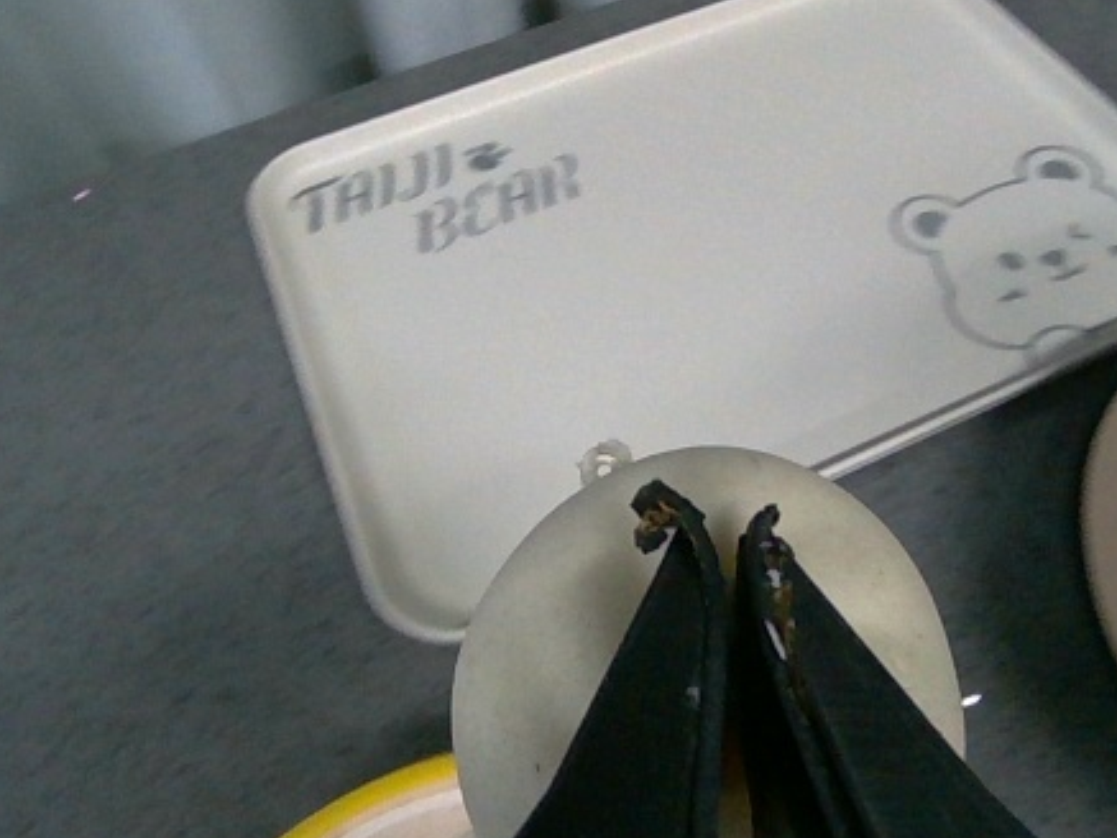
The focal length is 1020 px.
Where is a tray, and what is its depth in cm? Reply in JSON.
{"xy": [808, 218], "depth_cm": 45.8}
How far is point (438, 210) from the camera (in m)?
0.483
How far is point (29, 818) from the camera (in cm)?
31.7
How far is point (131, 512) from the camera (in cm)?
38.5
